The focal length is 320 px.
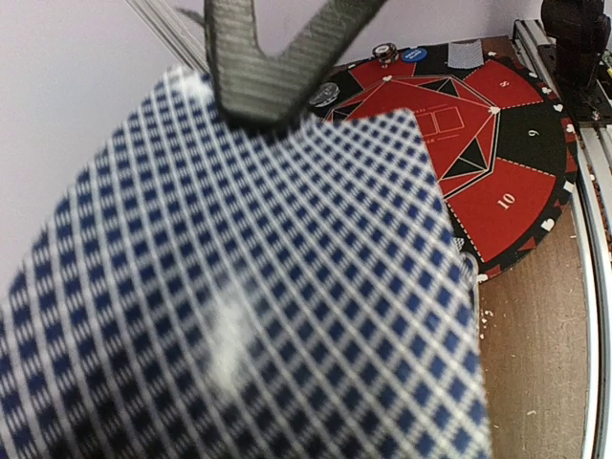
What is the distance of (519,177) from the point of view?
1.018 feet

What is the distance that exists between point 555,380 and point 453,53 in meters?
0.509

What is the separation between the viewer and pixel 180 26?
0.610m

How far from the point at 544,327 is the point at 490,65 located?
405 mm

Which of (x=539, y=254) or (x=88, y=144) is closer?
(x=539, y=254)

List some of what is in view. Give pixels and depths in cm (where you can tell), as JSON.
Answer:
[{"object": "deck", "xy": [249, 287]}, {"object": "metal rail", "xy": [588, 220], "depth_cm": 25.5}]

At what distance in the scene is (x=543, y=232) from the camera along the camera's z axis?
0.889 feet

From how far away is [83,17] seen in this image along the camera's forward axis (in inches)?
17.06

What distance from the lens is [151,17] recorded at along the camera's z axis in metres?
0.570

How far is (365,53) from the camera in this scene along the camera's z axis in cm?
57.6

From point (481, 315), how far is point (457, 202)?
0.424 feet

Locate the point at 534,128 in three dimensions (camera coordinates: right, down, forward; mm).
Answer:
(277, -140, 328)

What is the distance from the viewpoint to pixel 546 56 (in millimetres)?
356

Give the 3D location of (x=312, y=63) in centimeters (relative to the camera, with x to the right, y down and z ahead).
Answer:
(-0.1, -3.7, 6.0)

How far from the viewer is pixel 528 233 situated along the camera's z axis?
279mm

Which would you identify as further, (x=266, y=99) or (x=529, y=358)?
(x=529, y=358)

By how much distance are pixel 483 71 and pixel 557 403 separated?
0.460 m

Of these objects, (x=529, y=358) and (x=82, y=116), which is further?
(x=82, y=116)
